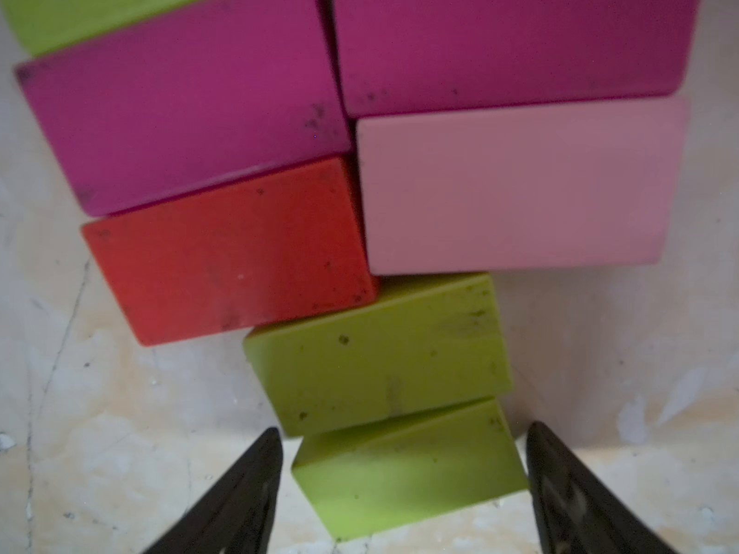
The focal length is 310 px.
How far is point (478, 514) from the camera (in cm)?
10.9
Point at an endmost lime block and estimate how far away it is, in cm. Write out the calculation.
Position in the image: (406, 472)
Opposite edges: (304, 494), (514, 444)
Apparent size = sqrt((514 - 304)^2 + (494 - 444)^2) = 216 px
Actual size ≈ 5.9 cm
Distance = focal length * actual size / apparent size = 310 * 5.9 / 216 = 8.5 cm
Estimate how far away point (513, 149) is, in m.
0.06
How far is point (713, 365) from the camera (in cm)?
8.9
